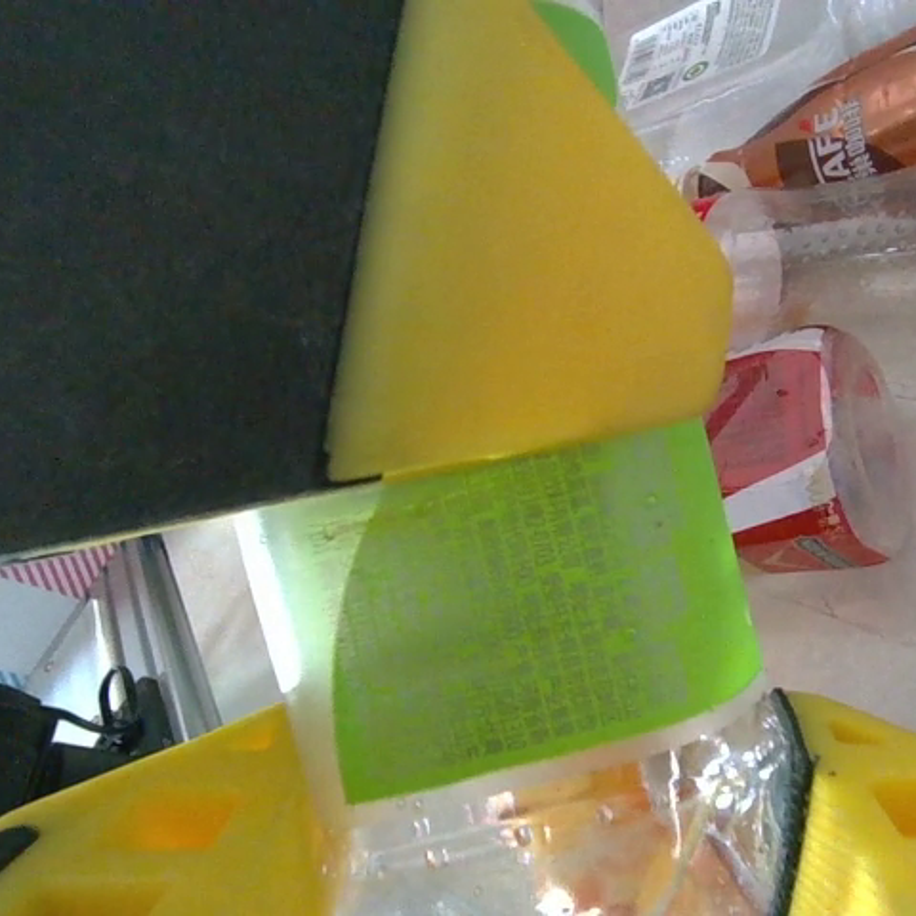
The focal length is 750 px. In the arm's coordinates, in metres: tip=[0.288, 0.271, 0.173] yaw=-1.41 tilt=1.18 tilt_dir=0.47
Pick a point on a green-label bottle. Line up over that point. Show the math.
Green-label bottle: at (531, 630)
Spot straight below the gripper: (552, 743)
Gap right in the image ≈ 0.018 m (measured in the arm's xy plane; from this camera angle, the point appears left of the landing spot)
Gap up in the image ≈ 0.002 m
Image right, in the arm's axes = (cos(yaw), sin(yaw)) = (cos(-1.41), sin(-1.41)) = (0.160, -0.987)
Image up, in the arm's axes = (-sin(yaw), cos(yaw)) = (0.987, 0.160)
Move = gap right × image right + gap up × image up = 0.018 × (0.160, -0.987) + 0.002 × (0.987, 0.160) = (0.005, -0.017) m
New position = tip + move = (0.288, 0.271) + (0.005, -0.017) = (0.293, 0.254) m
Distance to move = √(0.005² + (-0.017)²) = 0.018 m
Lined up before the move (within 0.02 m)? 0.018 < 0.02, so yes
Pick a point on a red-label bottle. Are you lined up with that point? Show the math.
Red-label bottle: at (800, 460)
Spot straight below the gripper: (552, 743)
Gap right in the image ≈ 0.013 m
Gap up in the image ≈ 0.092 m
Image right, in the arm's axes = (cos(yaw), sin(yaw)) = (cos(-1.41), sin(-1.41)) = (0.160, -0.987)
Image up, in the arm's axes = (-sin(yaw), cos(yaw)) = (0.987, 0.160)
Move = gap right × image right + gap up × image up = 0.013 × (0.160, -0.987) + 0.092 × (0.987, 0.160) = (0.093, 0.002) m
New position = tip + move = (0.288, 0.271) + (0.093, 0.002) = (0.381, 0.273) m
Distance to move = √(0.093² + 0.002²) = 0.093 m
Lined up (within 0.02 m)? 0.093 ≥ 0.02, so no
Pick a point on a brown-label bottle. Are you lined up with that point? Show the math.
Brown-label bottle: at (895, 96)
Spot straight below the gripper: (552, 743)
Gap right in the image ≈ 0.071 m
Gap up in the image ≈ 0.214 m
Image right, in the arm's axes = (cos(yaw), sin(yaw)) = (cos(-1.41), sin(-1.41)) = (0.160, -0.987)
Image up, in the arm's axes = (-sin(yaw), cos(yaw)) = (0.987, 0.160)
Move = gap right × image right + gap up × image up = 0.071 × (0.160, -0.987) + 0.214 × (0.987, 0.160) = (0.223, -0.036) m
New position = tip + move = (0.288, 0.271) + (0.223, -0.036) = (0.511, 0.235) m
Distance to move = √(0.223² + (-0.036)²) = 0.226 m
Lined up (within 0.02 m)? 0.226 ≥ 0.02, so no
